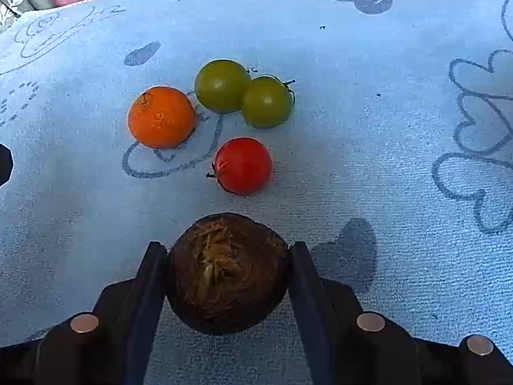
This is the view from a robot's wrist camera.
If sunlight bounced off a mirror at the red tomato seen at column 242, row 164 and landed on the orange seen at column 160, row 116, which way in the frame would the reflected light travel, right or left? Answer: left
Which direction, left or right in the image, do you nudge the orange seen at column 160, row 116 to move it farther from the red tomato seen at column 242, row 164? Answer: left
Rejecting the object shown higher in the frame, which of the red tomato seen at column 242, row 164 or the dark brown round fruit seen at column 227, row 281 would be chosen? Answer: the dark brown round fruit
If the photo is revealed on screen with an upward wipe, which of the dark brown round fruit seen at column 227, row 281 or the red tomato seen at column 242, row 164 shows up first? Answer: the dark brown round fruit
